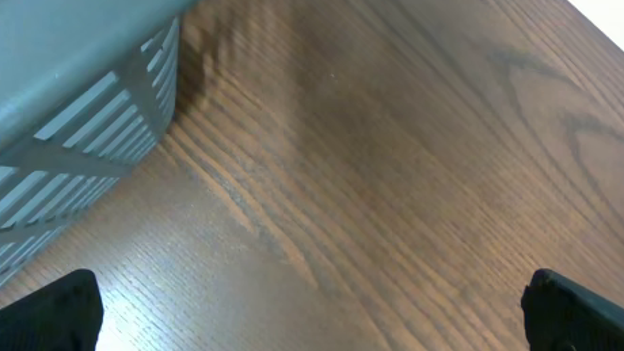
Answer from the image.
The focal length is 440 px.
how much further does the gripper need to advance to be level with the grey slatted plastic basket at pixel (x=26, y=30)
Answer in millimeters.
10
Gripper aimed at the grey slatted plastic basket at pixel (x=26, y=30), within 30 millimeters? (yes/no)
no
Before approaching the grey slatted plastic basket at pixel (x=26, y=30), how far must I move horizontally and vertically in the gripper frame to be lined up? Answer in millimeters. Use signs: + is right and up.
-51, 55
